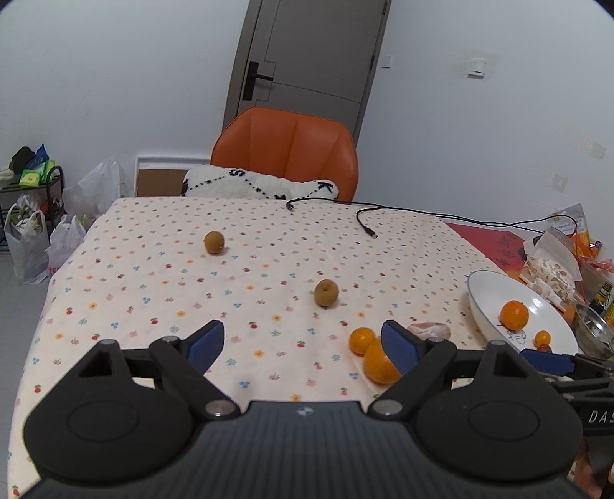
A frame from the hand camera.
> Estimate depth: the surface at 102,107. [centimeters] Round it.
114 cm
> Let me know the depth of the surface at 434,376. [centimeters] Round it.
7 cm
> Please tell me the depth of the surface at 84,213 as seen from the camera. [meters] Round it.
1.17 m
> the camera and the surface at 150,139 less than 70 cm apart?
Nope
